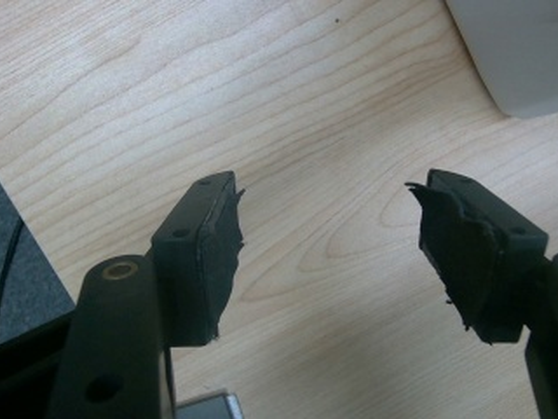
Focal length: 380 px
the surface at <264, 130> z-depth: 17.9 centimeters
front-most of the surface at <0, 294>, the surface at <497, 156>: the surface at <497, 156>
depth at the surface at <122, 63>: 17.8 centimeters
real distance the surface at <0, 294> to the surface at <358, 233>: 90.0 centimeters
